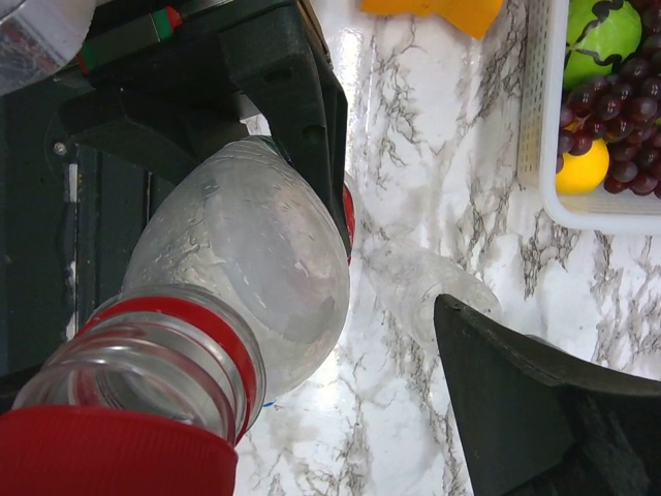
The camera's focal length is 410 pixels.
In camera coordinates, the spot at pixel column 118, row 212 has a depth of 0.395 m.
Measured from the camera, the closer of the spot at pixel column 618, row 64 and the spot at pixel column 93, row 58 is the spot at pixel column 93, row 58.
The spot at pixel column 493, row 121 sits 0.425 m from the camera.
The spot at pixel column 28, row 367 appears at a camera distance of 0.399 m.
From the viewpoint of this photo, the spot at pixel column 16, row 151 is 0.373 m away.
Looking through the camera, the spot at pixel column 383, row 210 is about 0.424 m away.
